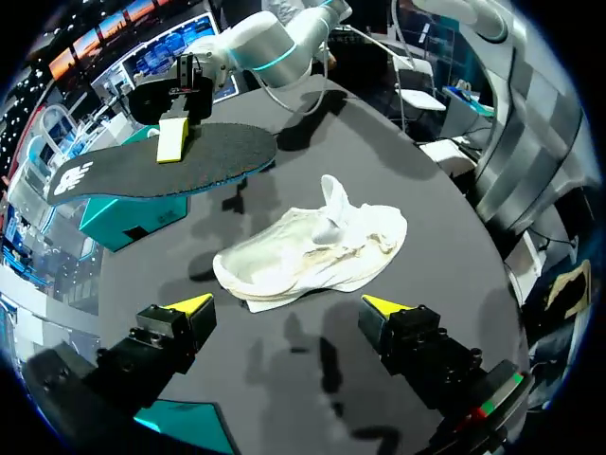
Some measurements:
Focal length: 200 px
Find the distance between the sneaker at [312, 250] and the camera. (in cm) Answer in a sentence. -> The sneaker at [312, 250] has a depth from the camera of 21.2 cm.
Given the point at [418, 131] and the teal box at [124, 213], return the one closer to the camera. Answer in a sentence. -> Between the point at [418, 131] and the teal box at [124, 213], the one that comes first in depth is the teal box at [124, 213].
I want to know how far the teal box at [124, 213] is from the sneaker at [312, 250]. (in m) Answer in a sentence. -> Going straight from the teal box at [124, 213] to the sneaker at [312, 250] covers 0.412 m.
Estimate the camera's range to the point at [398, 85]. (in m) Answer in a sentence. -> The point at [398, 85] has a depth from the camera of 1.210 m.
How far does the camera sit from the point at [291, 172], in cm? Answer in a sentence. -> Along the camera's viewing axis, the point at [291, 172] is 43.1 cm out.
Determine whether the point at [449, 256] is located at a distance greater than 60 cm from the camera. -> no
